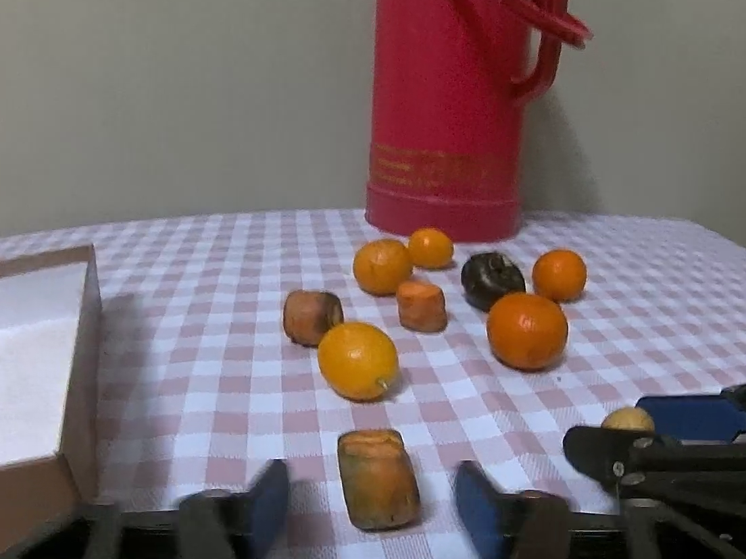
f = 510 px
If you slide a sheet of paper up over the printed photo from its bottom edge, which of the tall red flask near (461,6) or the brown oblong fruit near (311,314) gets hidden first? the brown oblong fruit
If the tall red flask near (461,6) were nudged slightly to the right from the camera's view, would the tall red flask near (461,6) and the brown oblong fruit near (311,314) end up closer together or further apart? further apart
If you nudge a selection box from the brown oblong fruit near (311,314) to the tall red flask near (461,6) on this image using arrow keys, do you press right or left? right
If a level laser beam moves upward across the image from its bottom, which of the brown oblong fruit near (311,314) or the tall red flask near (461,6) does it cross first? the brown oblong fruit
